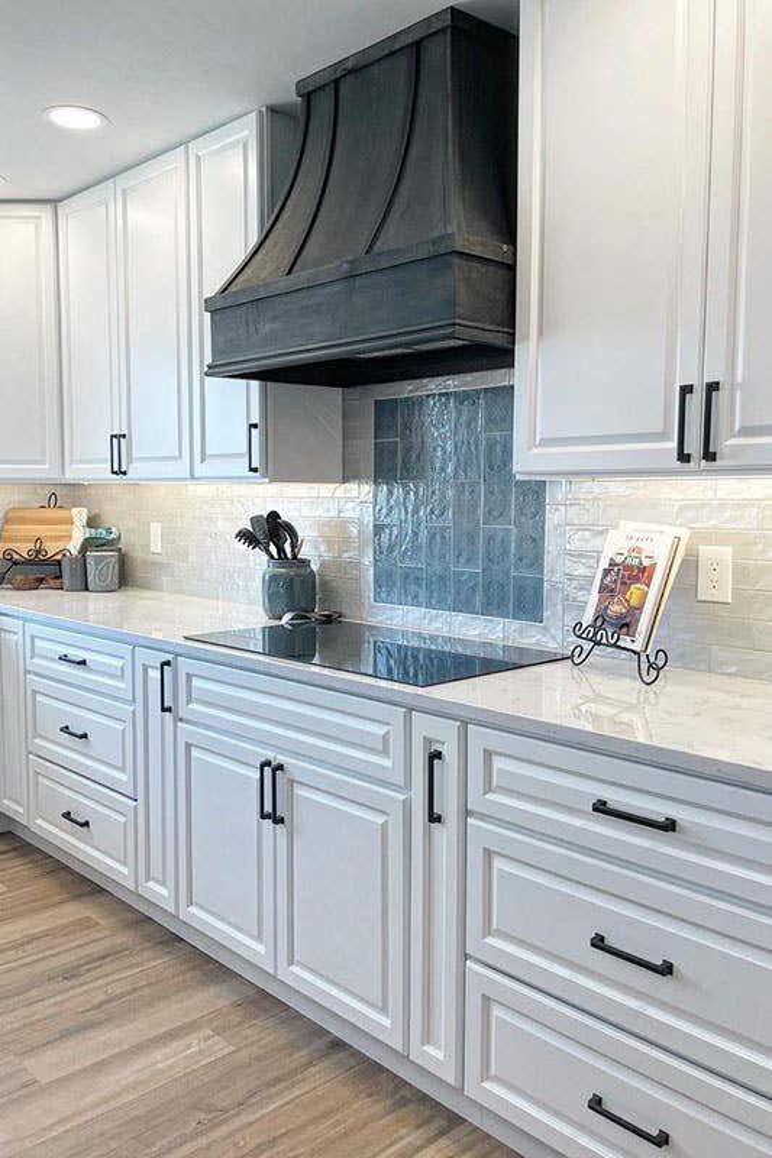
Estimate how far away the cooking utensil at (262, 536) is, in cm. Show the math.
Opposite edges: (259, 514), (269, 558)
Real span ~ 14.1 cm
Apparent span = sqrt((269 - 259)**2 + (558 - 514)**2) = 45 px
Focal length ~ 930 px
Depth = focal length * real span / apparent span = 930 * 14.1 / 45 = 291.4 cm
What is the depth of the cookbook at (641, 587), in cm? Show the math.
Opposite edges: (666, 526), (621, 647)
Real span ~ 28.5 cm
Apparent span = sqrt((666 - 621)**2 + (647 - 526)**2) = 129 px
Depth = focal length * real span / apparent span = 930 * 28.5 / 129 = 205.5 cm
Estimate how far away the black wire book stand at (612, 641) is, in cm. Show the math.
Opposite edges: (572, 637), (668, 663)
Real span ~ 22.3 cm
Apparent span = sqrt((668 - 572)**2 + (663 - 637)**2) = 99 px
Depth = focal length * real span / apparent span = 930 * 22.3 / 99 = 209.5 cm
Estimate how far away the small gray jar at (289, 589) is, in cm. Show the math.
Opposite edges: (279, 559), (279, 620)
Real span ~ 19.0 cm
Apparent span = 620 - 559 = 61 px
Depth = focal length * real span / apparent span = 930 * 19.0 / 61 = 289.7 cm
